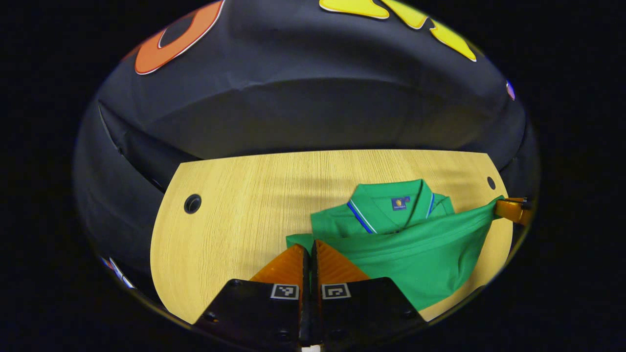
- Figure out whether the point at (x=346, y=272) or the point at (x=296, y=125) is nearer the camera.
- In the depth comparison of the point at (x=296, y=125) and the point at (x=346, y=272), the closer one is the point at (x=346, y=272).
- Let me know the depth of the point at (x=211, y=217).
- The range from the camera to the point at (x=211, y=217) is 0.243 metres.
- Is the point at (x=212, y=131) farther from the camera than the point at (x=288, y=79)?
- Yes
